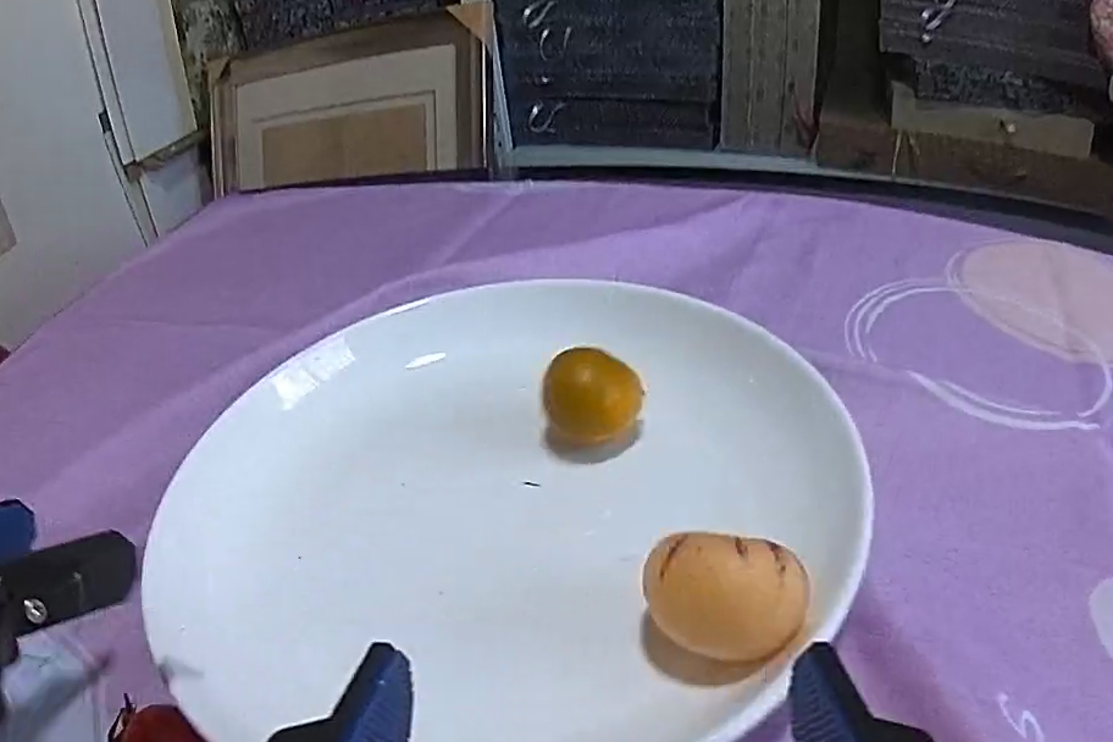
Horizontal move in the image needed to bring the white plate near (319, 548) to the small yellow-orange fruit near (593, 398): right.
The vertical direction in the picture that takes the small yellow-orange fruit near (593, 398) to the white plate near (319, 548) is down.
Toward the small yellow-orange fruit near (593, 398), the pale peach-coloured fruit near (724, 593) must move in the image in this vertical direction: up.
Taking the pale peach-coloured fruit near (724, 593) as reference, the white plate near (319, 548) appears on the left side in the photo.
